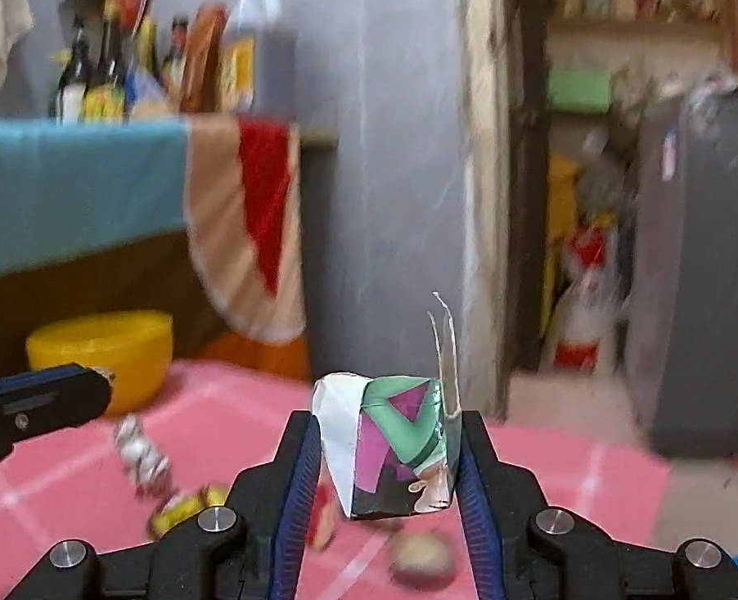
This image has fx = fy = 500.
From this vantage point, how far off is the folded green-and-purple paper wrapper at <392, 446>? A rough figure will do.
5 in
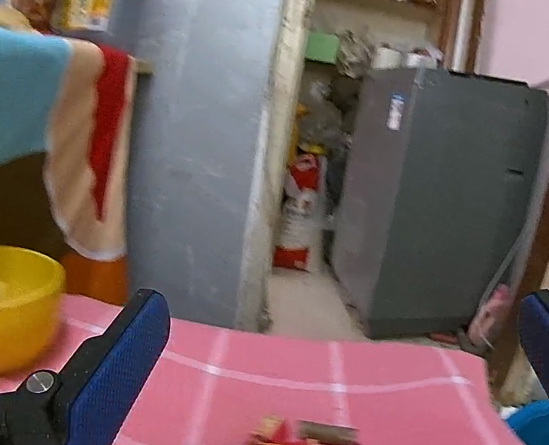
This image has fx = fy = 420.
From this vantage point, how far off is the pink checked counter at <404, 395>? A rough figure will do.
12 in
